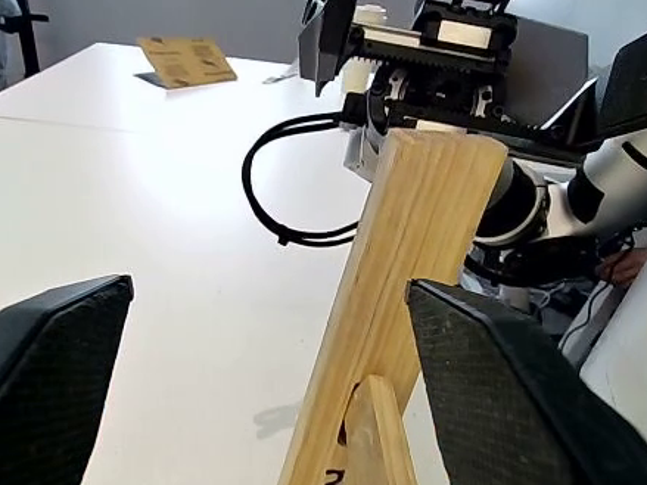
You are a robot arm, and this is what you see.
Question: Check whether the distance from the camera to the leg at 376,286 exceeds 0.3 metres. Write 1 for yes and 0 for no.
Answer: 0

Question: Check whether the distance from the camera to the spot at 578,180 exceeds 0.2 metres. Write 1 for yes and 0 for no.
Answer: 1

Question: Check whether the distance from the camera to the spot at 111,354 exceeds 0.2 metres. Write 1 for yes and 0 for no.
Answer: 0

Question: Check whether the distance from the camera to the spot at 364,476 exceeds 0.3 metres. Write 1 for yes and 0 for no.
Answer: 0

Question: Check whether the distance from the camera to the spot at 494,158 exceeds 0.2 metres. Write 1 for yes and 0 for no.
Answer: 0

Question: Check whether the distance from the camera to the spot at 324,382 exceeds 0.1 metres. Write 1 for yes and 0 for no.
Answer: 1

